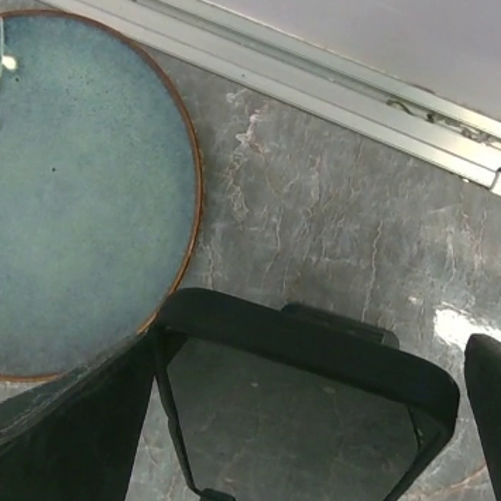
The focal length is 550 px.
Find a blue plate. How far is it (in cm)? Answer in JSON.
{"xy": [33, 168], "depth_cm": 33.2}
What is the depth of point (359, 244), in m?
0.316
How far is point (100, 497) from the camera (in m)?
0.113
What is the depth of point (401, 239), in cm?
31.3
